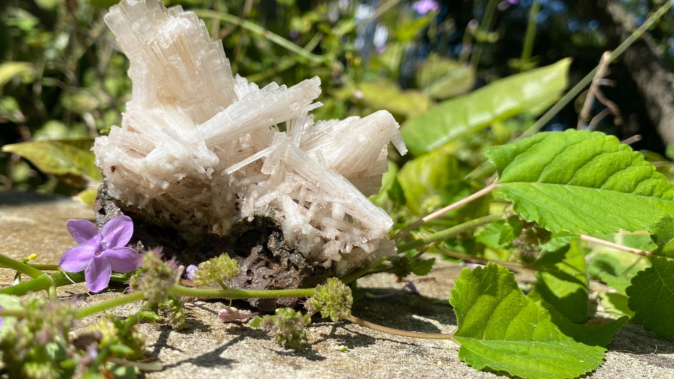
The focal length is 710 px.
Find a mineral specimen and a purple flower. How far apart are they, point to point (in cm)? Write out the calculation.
Mineral specimen: at (238, 158), depth ≈ 15.0 cm
Purple flower: at (100, 250), depth ≈ 14.5 cm
Difference in the image plane ≈ 3.3 cm
Depth difference = 15.0 − 14.5 = 0.5 cm
Total distance = √(difference in the image plane² + depth difference²) = √(3.3² + 0.5²) = 3.3 cm
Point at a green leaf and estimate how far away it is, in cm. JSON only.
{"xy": [485, 106], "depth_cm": 26.1}
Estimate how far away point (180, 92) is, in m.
0.151
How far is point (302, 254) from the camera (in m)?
0.144
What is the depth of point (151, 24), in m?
0.149
